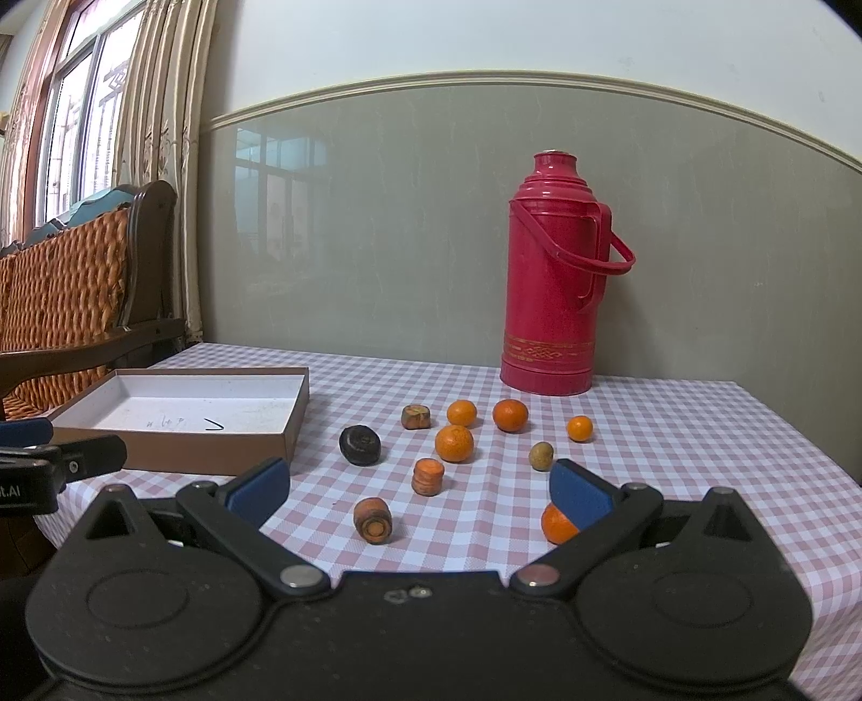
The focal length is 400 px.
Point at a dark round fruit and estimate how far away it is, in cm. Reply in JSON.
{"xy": [360, 444], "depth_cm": 38.3}
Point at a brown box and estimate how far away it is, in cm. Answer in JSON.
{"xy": [168, 414], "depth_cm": 46.0}
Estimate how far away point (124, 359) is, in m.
0.67
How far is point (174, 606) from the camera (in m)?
0.04
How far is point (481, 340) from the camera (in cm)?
73.7
